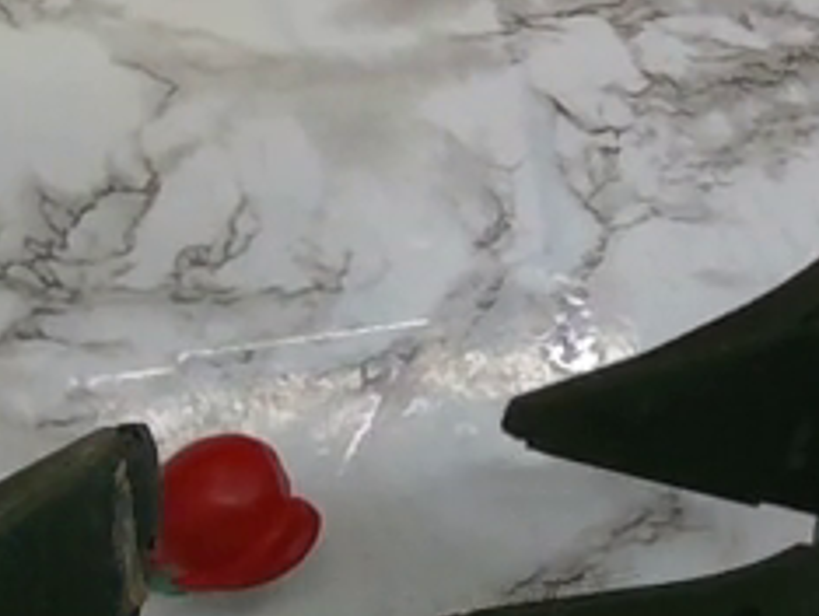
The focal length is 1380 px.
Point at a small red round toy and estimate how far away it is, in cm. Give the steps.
Location: (239, 530)
Endpoints: (236, 435), (236, 589)
Apparent size = 589 - 435 = 154 px
Real size ≈ 3.4 cm
Depth = focal length × real size / apparent size = 1380 × 3.4 / 154 = 30.5 cm
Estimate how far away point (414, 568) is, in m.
0.367
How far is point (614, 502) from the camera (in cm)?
40.5
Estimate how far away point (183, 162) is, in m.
0.364
